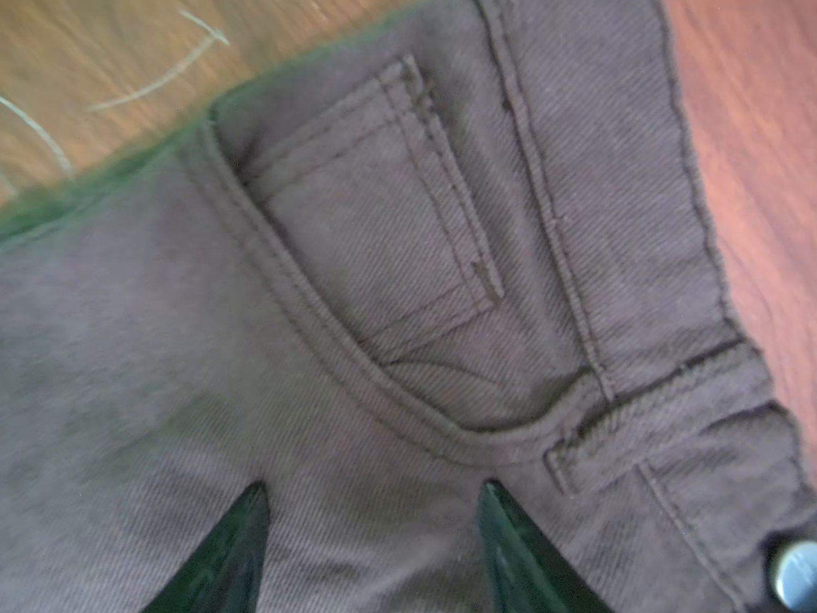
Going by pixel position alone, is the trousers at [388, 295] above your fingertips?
Yes.
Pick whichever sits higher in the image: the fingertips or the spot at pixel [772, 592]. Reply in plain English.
The fingertips are higher in the image.
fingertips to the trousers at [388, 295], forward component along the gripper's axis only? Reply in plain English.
Counting only the direction the gripper points, the trousers at [388, 295] is ahead of the jaw tips by 1.8 centimetres.
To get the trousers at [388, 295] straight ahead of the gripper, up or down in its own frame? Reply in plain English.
To aim directly at the trousers at [388, 295], the end effector must shift, in its own frame, up.
